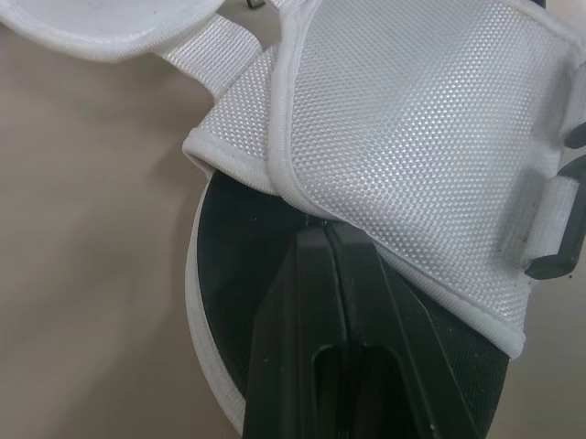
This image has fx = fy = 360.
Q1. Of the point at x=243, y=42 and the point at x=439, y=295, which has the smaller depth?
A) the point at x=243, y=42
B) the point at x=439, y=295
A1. B

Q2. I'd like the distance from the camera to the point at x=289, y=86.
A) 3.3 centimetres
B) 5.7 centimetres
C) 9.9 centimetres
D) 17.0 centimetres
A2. C

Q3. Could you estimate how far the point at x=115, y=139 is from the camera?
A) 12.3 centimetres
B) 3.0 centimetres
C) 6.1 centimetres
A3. A

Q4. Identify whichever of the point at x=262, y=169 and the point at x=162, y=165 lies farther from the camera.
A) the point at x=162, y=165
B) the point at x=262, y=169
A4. A

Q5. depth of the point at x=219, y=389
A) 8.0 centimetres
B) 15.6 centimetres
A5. A

